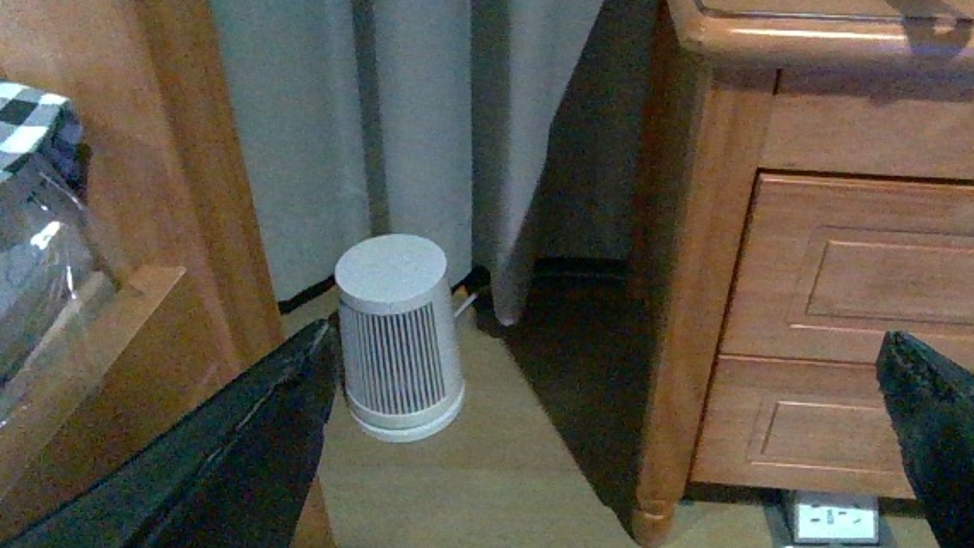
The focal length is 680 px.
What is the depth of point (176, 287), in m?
0.308
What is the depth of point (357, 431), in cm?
75.4
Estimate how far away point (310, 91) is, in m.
0.748
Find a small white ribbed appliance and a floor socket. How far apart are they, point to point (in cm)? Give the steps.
Small white ribbed appliance: at (397, 335), depth ~ 68.3 cm
Floor socket: at (836, 521), depth ~ 62.5 cm
Gap in the image plane ~ 44.8 cm
Depth gap = 68.3 - 62.5 = 5.8 cm
Distance = sqrt(gap in the image plane**2 + depth gap**2) = sqrt(44.8**2 + 5.8**2) = 45.2 cm
